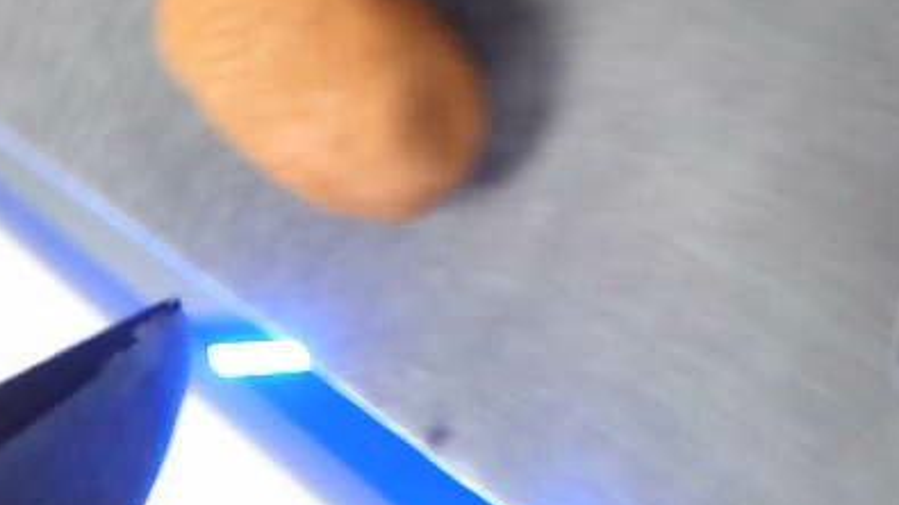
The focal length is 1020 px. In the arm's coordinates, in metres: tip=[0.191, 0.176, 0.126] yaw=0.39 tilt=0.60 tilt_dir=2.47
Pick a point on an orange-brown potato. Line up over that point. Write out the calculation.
Orange-brown potato: at (322, 64)
Spot straight below the gripper: (714, 308)
Error right in the image: about -0.084 m
Error up in the image: about 0.054 m
Image right, in the arm's axes = (cos(yaw), sin(yaw)) = (cos(0.39), sin(0.39)) = (0.925, 0.380)
Image up, in the arm's axes = (-sin(yaw), cos(yaw)) = (-0.380, 0.925)
Move = error right * image right + error up * image up = -0.084 * (0.925, 0.380) + 0.054 * (-0.380, 0.925) = (-0.098, 0.018) m
Target = tip + move = (0.191, 0.176) + (-0.098, 0.018) = (0.093, 0.194) m
Distance to move = sqrt((-0.098)^2 + 0.018^2) = 0.100 m
Already lined up (within 0.02 m)? 0.100 >= 0.02, so no
